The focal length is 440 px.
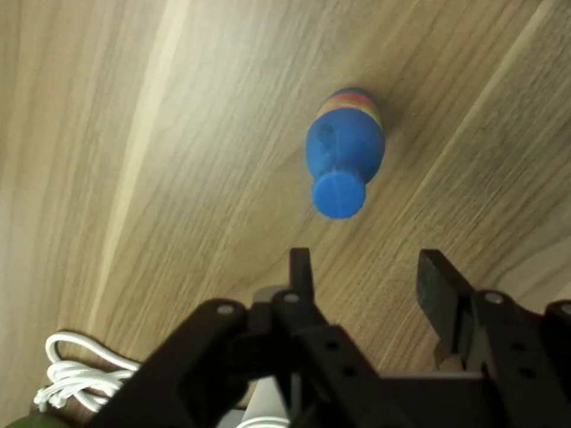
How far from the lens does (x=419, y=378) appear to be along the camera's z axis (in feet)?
0.315

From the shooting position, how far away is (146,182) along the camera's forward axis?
0.903 feet

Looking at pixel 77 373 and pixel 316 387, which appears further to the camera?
pixel 77 373

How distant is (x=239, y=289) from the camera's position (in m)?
0.298

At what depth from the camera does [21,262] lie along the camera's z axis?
323mm

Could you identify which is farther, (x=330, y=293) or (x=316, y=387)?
(x=330, y=293)

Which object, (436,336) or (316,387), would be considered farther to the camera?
(436,336)

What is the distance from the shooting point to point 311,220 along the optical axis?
0.873 feet

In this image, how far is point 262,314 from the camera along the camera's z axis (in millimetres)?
125

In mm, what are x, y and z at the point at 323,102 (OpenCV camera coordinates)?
(21, -60, 234)

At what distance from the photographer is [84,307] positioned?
331mm

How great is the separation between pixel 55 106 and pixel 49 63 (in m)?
0.025

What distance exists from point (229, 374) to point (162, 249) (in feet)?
0.636

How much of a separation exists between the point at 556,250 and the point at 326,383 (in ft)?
0.718

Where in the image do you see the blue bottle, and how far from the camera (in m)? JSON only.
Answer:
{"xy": [345, 146], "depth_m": 0.159}

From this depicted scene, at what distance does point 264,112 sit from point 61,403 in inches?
11.96

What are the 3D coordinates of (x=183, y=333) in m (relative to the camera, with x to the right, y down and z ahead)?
(-0.025, 0.030, 0.108)

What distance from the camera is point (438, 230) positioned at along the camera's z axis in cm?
25.4
